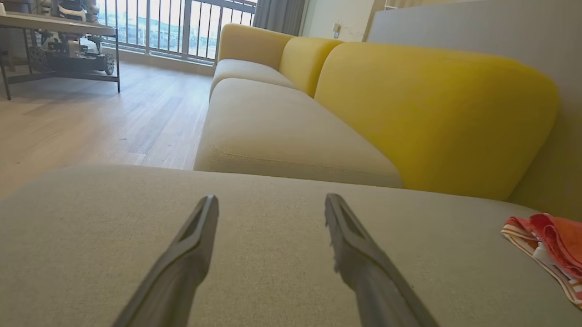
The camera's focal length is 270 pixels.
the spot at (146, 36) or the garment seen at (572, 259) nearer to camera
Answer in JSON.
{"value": "garment seen at (572, 259)"}
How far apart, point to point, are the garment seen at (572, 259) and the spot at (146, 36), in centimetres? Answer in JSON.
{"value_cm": 431.9}
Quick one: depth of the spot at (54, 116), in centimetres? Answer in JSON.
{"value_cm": 140.7}
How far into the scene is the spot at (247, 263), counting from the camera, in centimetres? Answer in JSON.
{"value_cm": 27.2}
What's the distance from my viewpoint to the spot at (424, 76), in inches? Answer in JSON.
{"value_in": 33.6}
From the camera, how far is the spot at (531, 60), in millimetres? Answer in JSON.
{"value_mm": 845}
